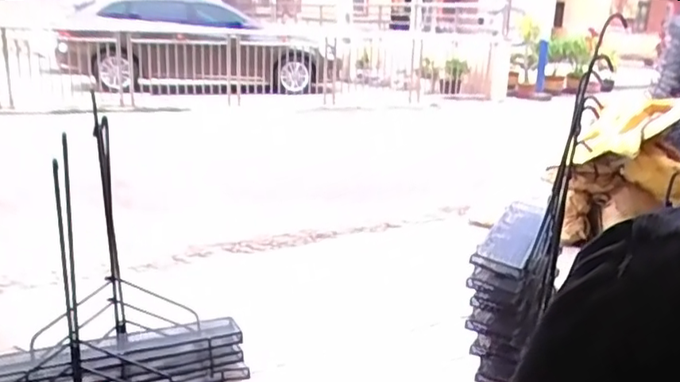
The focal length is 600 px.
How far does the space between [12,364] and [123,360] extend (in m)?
0.282

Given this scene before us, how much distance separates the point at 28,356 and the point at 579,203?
2.199 metres

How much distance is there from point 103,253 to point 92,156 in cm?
60.0

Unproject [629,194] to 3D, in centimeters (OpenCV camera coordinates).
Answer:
(126.0, 1.4, 259.6)

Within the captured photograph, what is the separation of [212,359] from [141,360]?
0.183m

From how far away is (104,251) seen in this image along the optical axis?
8.456ft

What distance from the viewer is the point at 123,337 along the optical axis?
5.672 feet

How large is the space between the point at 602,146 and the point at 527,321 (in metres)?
1.167

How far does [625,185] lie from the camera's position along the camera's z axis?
8.354ft

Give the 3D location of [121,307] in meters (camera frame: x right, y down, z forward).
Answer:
(-0.608, 0.325, 1.687)

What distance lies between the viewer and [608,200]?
265.0cm

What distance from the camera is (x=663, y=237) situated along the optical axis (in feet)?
0.772

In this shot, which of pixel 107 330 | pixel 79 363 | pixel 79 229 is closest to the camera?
pixel 79 363

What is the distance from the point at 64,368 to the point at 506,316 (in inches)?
46.69

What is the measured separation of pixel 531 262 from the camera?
1.746m

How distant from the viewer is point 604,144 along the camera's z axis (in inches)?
102.01

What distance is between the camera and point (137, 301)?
171.2 cm

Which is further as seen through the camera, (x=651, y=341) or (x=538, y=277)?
(x=538, y=277)

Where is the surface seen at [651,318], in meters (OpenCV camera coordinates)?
(0.119, 0.049, 0.227)

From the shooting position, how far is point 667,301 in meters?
0.222

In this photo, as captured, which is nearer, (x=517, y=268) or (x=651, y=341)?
(x=651, y=341)

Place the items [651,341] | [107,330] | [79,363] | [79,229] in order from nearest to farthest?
1. [651,341]
2. [79,363]
3. [107,330]
4. [79,229]

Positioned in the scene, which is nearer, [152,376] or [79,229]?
[152,376]
